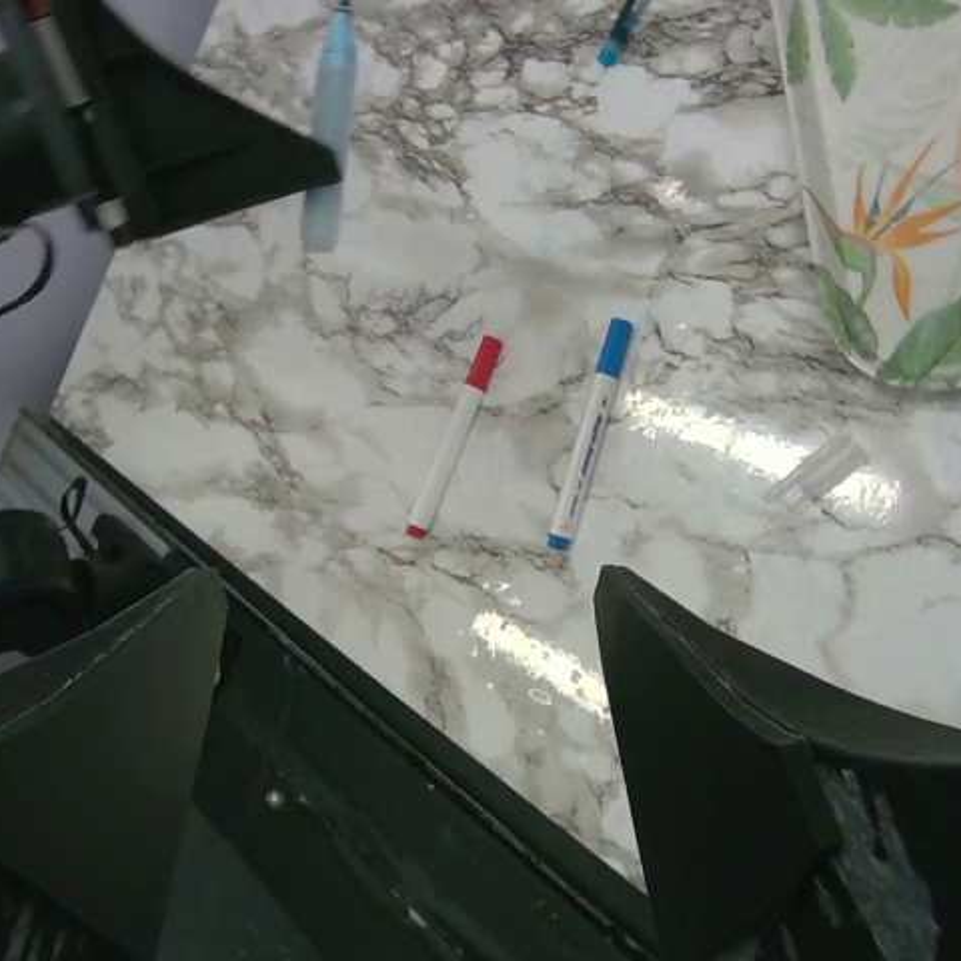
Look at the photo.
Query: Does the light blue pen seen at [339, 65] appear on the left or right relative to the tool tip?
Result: The light blue pen seen at [339, 65]? left.
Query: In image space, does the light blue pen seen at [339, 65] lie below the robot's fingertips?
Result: No.
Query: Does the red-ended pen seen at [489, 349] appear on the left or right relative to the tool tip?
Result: The red-ended pen seen at [489, 349]? right.
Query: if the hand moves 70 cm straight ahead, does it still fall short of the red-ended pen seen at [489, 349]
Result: No.
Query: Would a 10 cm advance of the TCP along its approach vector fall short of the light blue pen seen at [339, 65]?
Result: Yes.
